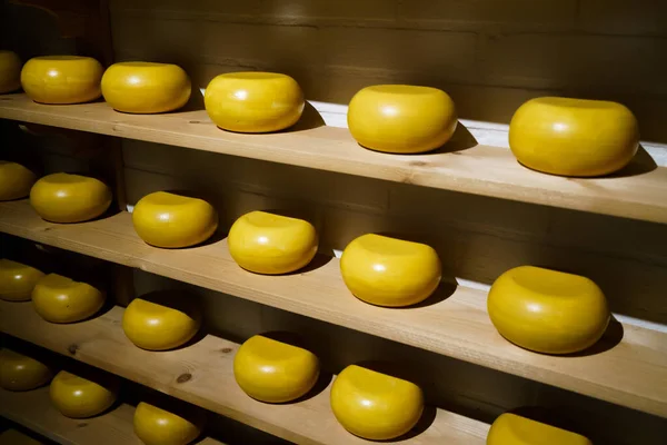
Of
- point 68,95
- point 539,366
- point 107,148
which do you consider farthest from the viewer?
point 107,148

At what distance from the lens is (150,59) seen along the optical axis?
1.48 metres

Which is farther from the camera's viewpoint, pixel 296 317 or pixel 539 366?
pixel 296 317

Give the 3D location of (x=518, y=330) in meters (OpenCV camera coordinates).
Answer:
(0.31, 0.18, 1.00)

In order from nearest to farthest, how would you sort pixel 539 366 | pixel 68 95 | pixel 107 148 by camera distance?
pixel 539 366, pixel 68 95, pixel 107 148

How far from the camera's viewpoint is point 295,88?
3.84ft

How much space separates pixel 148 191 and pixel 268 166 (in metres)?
0.42

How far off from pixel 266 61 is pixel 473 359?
0.78 metres

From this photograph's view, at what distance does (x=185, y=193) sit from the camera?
1.47m

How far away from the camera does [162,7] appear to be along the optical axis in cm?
142

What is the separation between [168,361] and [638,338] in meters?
1.06

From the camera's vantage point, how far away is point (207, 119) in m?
1.28

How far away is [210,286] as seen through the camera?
1252 millimetres

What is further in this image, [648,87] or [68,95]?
[68,95]

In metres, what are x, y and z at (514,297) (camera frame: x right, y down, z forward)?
(0.31, 0.13, 1.01)

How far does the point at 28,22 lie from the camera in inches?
65.3

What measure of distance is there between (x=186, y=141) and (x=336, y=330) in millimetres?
602

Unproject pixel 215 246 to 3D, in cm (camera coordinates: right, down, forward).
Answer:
(-28, 6, 140)

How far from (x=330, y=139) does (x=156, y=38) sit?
601 millimetres

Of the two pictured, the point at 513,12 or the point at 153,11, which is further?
the point at 153,11

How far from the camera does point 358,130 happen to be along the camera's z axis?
3.45 ft

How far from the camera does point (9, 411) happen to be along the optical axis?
1.70 meters

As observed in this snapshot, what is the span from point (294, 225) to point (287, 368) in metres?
0.32
